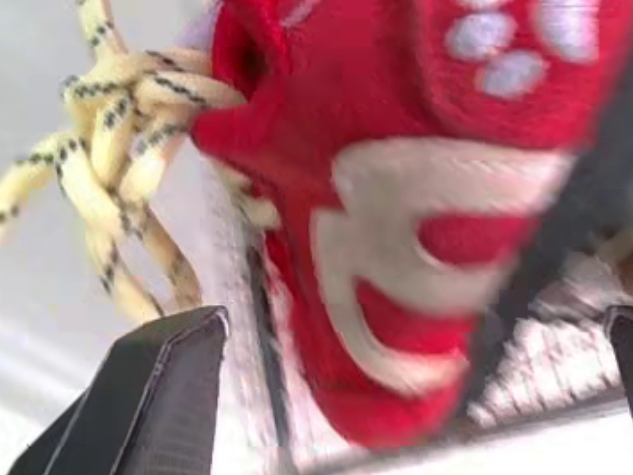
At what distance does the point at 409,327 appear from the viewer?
100 millimetres

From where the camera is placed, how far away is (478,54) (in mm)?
77

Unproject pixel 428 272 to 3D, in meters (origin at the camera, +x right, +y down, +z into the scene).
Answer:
(0.015, 0.005, 0.092)

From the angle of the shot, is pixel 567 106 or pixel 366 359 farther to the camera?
pixel 366 359

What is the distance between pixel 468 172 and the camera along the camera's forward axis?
8.2 centimetres

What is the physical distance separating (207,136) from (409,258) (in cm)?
3.8

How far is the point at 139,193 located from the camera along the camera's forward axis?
11.3cm

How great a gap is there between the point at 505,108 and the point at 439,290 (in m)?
0.027

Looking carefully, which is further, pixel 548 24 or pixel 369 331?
pixel 369 331

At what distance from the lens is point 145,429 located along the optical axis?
69 millimetres

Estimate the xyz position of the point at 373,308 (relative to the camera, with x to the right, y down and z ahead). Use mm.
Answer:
(8, 10, 100)

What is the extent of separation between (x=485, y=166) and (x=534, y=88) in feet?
0.033

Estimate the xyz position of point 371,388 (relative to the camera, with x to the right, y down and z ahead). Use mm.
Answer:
(9, 24, 111)

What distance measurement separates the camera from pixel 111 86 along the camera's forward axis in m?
0.115

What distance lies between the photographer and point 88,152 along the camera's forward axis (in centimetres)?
11.3

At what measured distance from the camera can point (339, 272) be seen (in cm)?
10.1

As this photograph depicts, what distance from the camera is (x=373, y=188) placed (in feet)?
0.296

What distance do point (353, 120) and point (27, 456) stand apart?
0.172 ft

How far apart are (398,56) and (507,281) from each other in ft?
0.106
